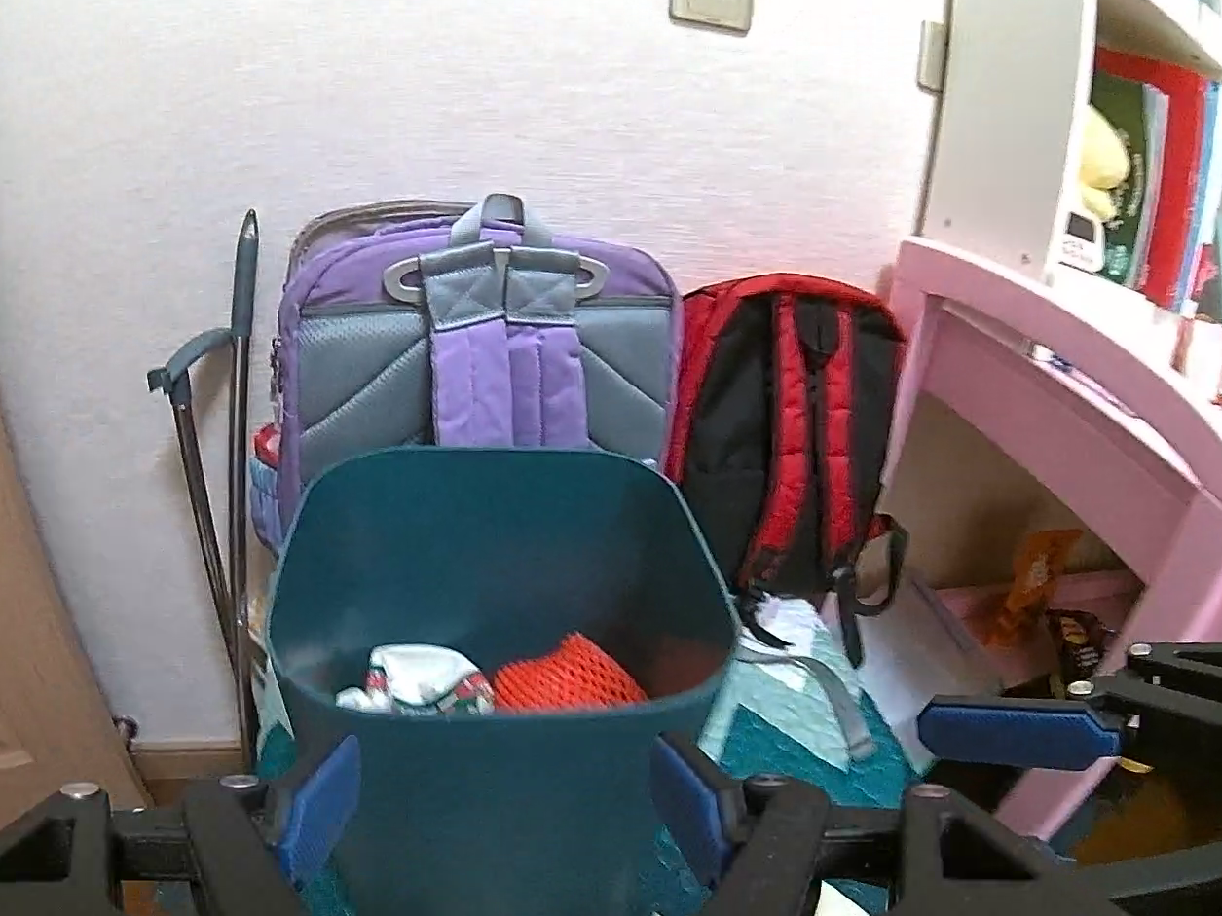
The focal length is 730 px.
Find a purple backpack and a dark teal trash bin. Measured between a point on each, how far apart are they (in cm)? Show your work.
Purple backpack: pixel (486, 359), depth ≈ 47.6 cm
Dark teal trash bin: pixel (505, 798), depth ≈ 32.5 cm
Difference across the image ≈ 24.6 cm
Depth difference = 47.6 - 32.5 = 15.1 cm
Total distance = sqrt(difference across the image^2 + depth difference^2) = sqrt(24.6^2 + 15.1^2) = 28.9 cm
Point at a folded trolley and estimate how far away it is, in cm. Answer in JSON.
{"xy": [239, 470], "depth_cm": 66.8}
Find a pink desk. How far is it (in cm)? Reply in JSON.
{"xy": [1099, 408], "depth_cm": 45.2}
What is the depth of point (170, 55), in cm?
47.1
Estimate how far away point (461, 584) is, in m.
0.52
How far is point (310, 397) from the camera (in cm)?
49.3
